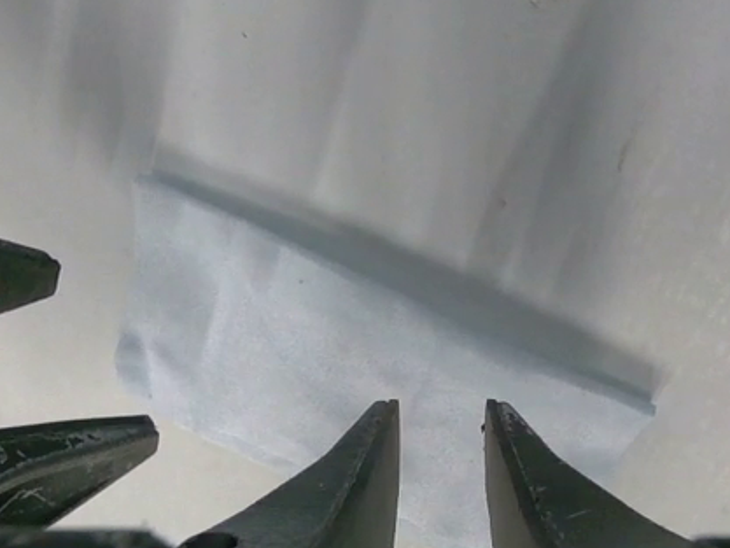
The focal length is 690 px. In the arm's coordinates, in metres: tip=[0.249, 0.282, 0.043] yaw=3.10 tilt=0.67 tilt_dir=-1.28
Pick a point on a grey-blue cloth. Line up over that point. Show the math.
Grey-blue cloth: at (256, 344)
Going straight down, the gripper lands at: (466, 382)
Gap right in the picture ≈ -0.058 m
Gap up in the picture ≈ 0.008 m
Picture right, in the arm's axes = (cos(yaw), sin(yaw)) = (cos(3.10), sin(3.10)) = (-0.999, 0.042)
Picture up, in the arm's axes = (-sin(yaw), cos(yaw)) = (-0.042, -0.999)
Move = gap right × picture right + gap up × picture up = -0.058 × (-0.999, 0.042) + 0.008 × (-0.042, -0.999) = (0.058, -0.010) m
Target = tip + move = (0.249, 0.282) + (0.058, -0.010) = (0.307, 0.272) m
Length of the move = √(0.058² + (-0.010)²) = 0.059 m
Lined up before the move (within 0.02 m)? 0.059 ≥ 0.02, so no
